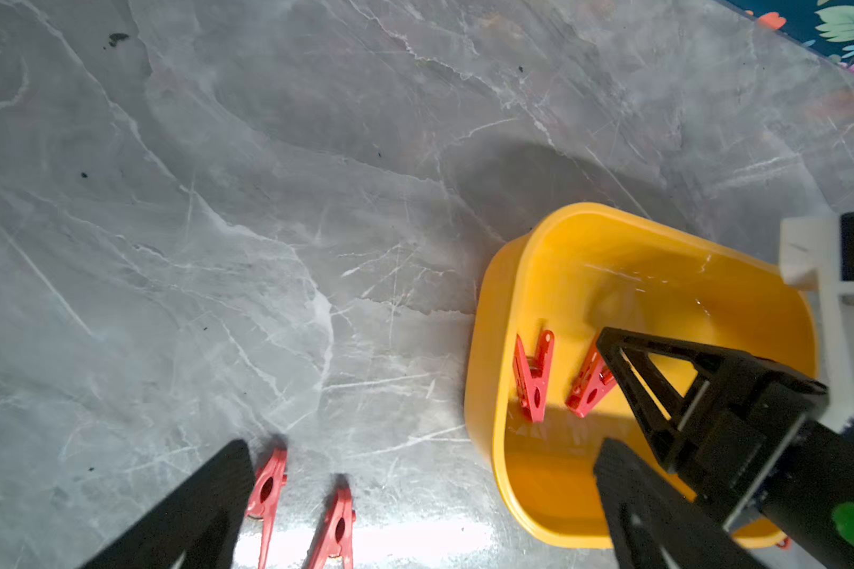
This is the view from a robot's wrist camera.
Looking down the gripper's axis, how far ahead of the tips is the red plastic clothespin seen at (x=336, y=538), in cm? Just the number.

4.8

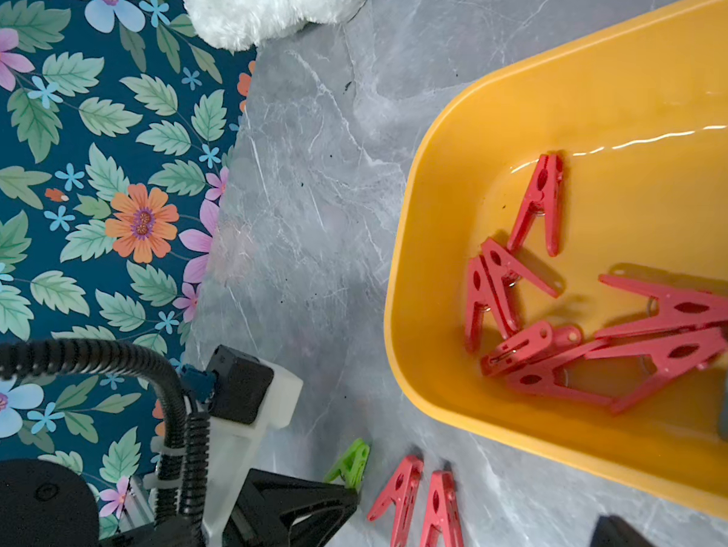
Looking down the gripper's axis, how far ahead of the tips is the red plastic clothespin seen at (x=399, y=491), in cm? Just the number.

12.2

